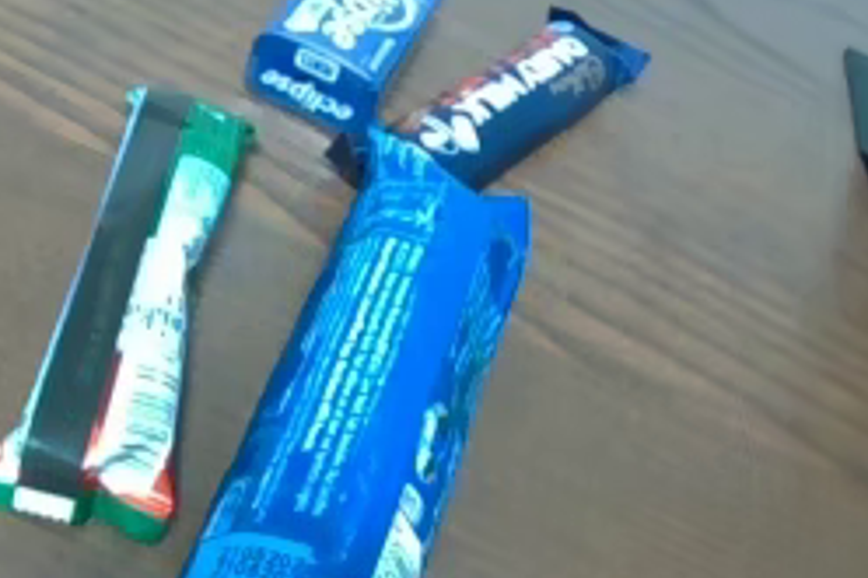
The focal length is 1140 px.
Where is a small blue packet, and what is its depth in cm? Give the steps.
Position in the image: (337, 40)
Opposite edges: (289, 2), (398, 64)
Apparent size = sqrt((398 - 289)^2 + (64 - 2)^2) = 125 px
True size ≈ 3.8 cm
Depth = focal length * true size / apparent size = 1140 * 3.8 / 125 = 34.7 cm
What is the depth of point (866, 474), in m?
0.325
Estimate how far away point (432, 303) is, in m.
0.246
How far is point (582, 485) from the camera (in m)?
0.289
